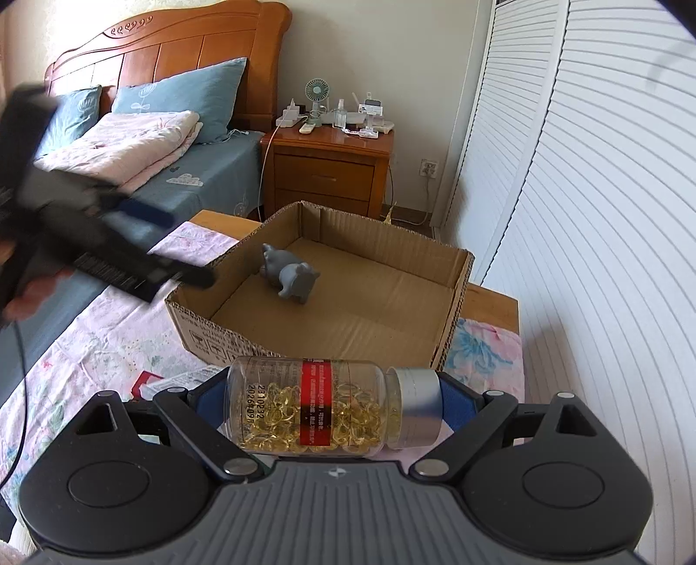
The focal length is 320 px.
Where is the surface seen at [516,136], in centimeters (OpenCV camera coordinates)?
(47.7, -43.0, 68.5)

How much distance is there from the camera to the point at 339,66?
1.16m

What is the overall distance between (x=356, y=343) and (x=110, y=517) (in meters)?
0.31

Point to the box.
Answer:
(453, 278)

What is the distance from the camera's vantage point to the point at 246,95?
1123mm

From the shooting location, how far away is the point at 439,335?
13.94 inches

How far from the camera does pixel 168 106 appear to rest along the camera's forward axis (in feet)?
3.26

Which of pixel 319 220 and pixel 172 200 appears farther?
pixel 172 200

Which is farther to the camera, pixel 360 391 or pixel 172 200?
pixel 172 200

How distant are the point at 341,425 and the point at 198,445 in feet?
0.19

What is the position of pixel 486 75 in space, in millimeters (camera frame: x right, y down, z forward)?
(601, -902, 975)

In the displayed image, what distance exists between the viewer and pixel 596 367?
12.37 inches

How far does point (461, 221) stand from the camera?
3.972 feet

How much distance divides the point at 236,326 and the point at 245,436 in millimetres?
256

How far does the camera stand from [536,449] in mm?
56

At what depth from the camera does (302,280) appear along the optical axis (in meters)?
0.35

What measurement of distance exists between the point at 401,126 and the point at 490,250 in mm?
860

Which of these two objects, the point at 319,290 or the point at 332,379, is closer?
the point at 332,379
